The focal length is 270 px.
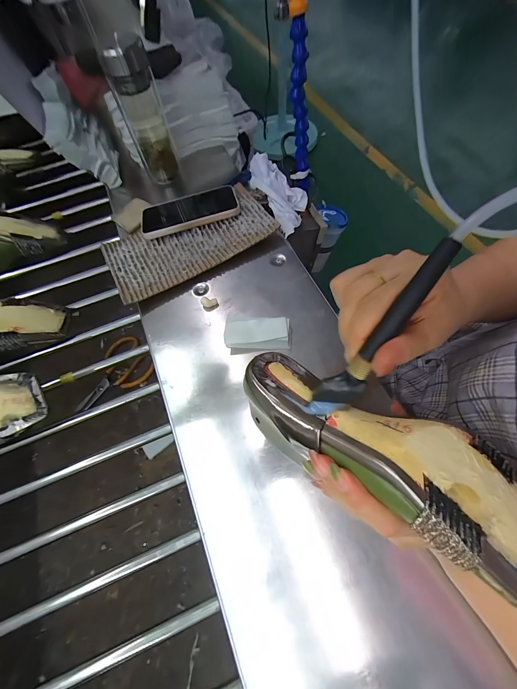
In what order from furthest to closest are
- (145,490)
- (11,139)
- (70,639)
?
(11,139) > (70,639) > (145,490)

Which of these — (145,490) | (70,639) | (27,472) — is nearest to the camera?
(145,490)

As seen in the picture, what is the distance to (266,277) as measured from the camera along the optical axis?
39.5 cm

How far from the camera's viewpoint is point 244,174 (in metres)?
0.487

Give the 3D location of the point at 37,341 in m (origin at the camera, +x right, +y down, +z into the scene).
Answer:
(-0.320, -0.005, 0.388)

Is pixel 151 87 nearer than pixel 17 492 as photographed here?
No

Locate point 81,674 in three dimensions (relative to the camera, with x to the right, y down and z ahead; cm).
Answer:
(-17.1, 31.9, 25.9)

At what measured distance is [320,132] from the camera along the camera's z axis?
163.3cm

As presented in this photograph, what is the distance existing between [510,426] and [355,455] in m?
0.119

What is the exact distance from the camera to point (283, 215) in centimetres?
42.5

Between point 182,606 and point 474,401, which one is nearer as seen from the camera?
point 474,401

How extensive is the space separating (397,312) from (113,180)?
551mm

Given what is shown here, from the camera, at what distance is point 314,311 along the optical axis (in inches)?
14.32

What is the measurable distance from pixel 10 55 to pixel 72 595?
737 millimetres

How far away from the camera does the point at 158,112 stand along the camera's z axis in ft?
1.473

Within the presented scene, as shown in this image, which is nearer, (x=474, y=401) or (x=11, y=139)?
(x=474, y=401)

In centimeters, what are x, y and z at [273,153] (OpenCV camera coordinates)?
(9.4, -117.6, 164.8)

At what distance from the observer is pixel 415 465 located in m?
0.159

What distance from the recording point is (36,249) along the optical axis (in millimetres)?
471

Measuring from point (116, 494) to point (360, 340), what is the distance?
539 mm

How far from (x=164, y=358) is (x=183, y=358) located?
1.65 inches

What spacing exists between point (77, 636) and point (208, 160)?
866 mm

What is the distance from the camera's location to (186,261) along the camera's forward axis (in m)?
0.400
